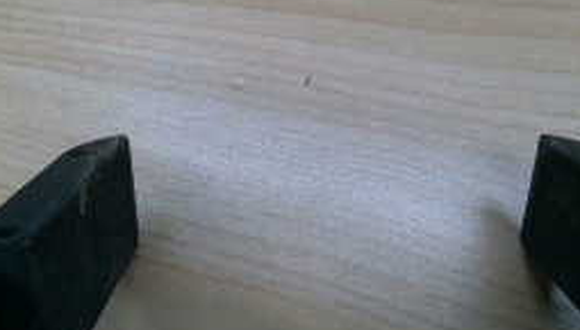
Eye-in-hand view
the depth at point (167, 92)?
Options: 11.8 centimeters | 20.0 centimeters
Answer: 11.8 centimeters
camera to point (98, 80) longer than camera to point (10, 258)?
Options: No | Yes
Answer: Yes
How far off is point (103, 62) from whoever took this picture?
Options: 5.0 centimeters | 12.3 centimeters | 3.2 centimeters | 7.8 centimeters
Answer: 12.3 centimeters
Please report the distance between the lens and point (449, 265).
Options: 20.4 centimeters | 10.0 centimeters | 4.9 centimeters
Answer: 10.0 centimeters
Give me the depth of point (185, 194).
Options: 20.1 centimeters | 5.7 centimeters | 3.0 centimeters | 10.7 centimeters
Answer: 10.7 centimeters
